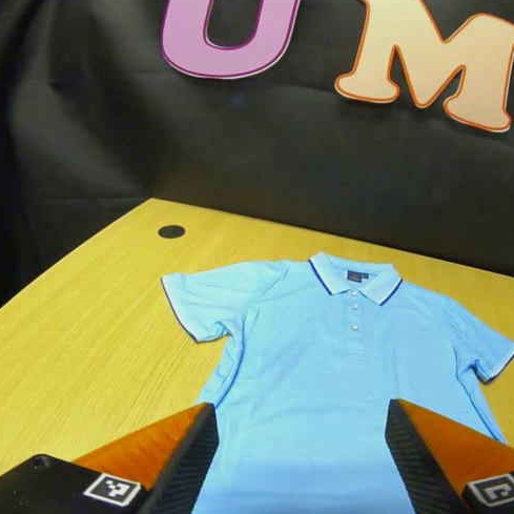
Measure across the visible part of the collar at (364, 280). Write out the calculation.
Real span ≈ 14.2 cm
Endpoints: (315, 272), (398, 286)
Span in pixels = √((398 − 315)² + (286 − 272)²) = 84 px
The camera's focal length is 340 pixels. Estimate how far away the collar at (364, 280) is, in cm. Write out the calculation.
Depth = focal length × real span / span in pixels = 340 × 14.2 / 84 = 57.5 cm
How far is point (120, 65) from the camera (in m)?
0.500
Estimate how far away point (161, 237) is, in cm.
59.3
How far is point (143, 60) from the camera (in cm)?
49.6
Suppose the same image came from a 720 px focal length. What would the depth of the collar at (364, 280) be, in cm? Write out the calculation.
Depth = focal length × real span / span in pixels = 720 × 14.2 / 84 = 121.7 cm
